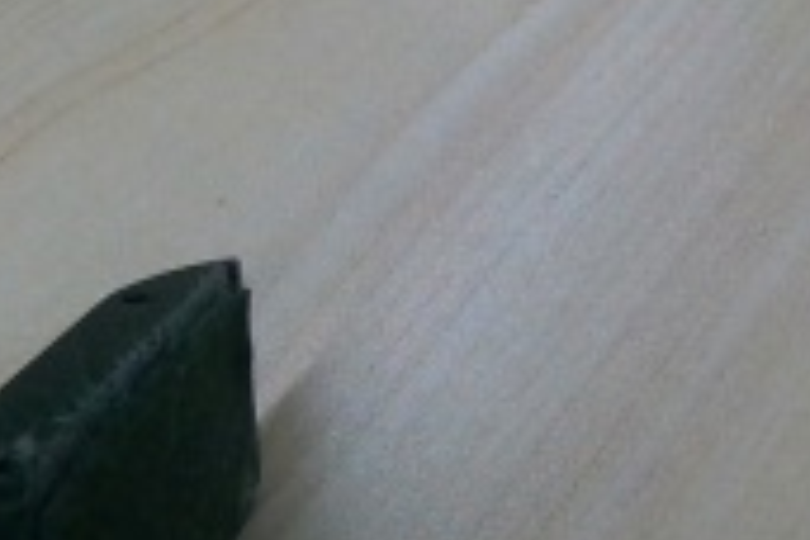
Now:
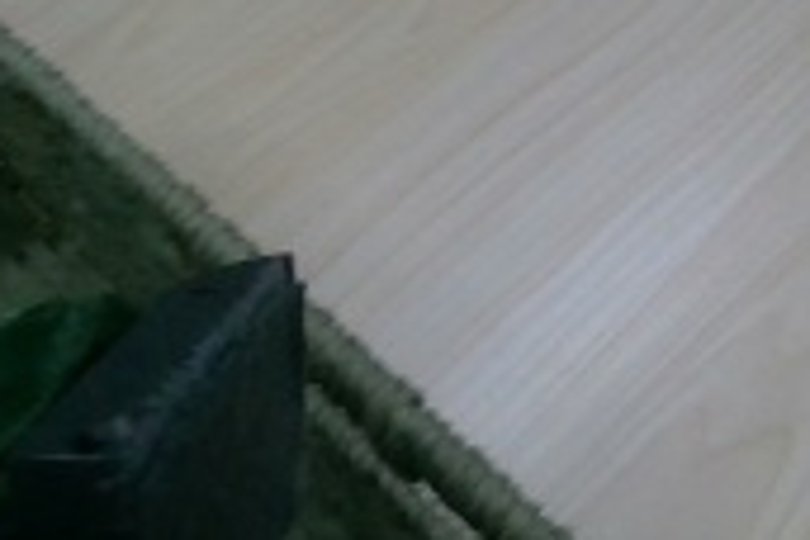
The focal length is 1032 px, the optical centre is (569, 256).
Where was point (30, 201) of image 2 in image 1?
out of view
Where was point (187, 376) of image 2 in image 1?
on the gripper
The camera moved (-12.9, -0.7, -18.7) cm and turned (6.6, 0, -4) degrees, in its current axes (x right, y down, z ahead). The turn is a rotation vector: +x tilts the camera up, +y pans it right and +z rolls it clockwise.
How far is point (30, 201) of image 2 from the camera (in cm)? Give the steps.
Match in image 1: out of view, so can't triangulate
Depth ≈ 30.3 cm
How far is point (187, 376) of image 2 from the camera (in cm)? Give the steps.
Match in image 1: it moves with the camera, so can't triangulate
Depth ≈ 7.6 cm
